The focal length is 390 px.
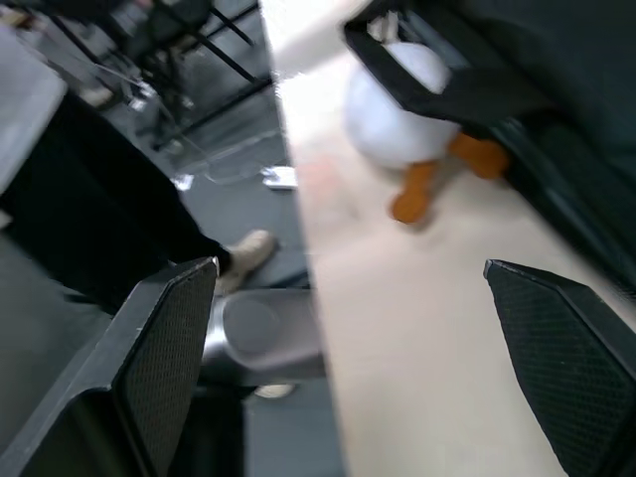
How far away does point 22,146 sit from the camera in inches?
21.08

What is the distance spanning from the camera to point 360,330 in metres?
0.172

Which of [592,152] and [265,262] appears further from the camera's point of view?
[265,262]

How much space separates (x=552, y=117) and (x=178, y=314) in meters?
0.156

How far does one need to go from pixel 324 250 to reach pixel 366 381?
0.234ft

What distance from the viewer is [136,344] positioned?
0.201 feet

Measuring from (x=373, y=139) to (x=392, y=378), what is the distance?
0.396ft

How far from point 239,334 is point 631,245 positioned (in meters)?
0.317

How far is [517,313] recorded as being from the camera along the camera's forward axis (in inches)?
3.51

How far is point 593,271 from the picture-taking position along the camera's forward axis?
0.143 meters

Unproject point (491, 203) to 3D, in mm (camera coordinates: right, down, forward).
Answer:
(81, -15, 180)

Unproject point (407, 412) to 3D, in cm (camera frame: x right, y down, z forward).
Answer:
(3.4, 6.6, 14.5)

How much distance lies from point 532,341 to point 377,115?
14.6 centimetres

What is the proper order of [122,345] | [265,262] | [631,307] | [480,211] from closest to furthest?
[122,345], [631,307], [480,211], [265,262]

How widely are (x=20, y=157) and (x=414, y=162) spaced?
0.574 meters

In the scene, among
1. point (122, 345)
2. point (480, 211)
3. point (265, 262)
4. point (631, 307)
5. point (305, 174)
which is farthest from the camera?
point (265, 262)

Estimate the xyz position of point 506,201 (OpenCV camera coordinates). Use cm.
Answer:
(8.6, -1.6, 17.7)

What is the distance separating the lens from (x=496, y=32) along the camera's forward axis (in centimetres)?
17.7

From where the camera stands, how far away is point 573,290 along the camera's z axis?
7.3 centimetres

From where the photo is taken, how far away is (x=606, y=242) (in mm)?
142

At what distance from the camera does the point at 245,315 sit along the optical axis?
390 millimetres

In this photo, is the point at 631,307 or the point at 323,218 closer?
the point at 631,307

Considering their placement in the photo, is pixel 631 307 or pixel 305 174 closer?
pixel 631 307
